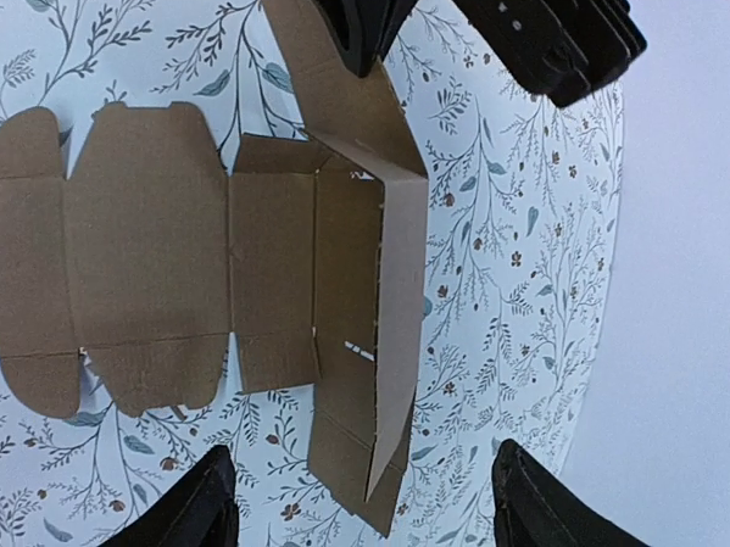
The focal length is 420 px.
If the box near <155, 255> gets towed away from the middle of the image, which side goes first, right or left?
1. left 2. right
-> 1.
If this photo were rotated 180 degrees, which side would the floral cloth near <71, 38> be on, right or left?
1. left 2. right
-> 2.
